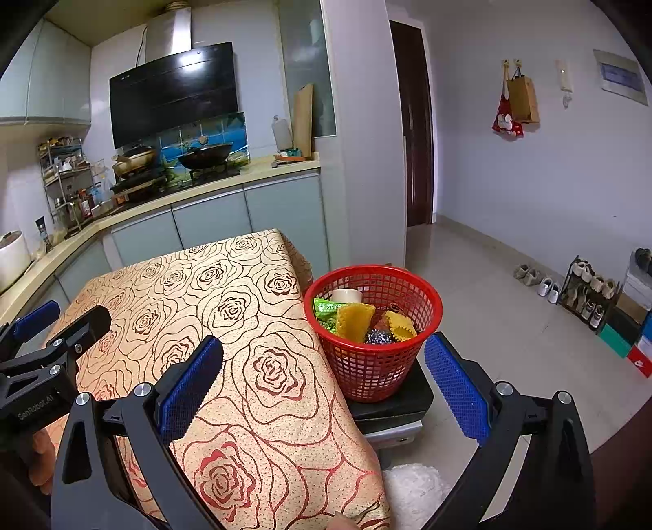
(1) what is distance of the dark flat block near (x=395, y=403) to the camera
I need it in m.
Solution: About 0.391 m.
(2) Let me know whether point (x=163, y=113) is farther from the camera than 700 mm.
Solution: Yes.
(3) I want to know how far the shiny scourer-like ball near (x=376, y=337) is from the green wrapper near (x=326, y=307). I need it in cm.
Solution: About 8.7 cm.
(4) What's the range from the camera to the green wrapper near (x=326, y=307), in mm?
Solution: About 374 mm.
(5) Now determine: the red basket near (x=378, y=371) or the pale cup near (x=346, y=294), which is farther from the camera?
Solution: The pale cup.
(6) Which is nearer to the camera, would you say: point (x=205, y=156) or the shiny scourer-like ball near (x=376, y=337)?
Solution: The shiny scourer-like ball near (x=376, y=337).
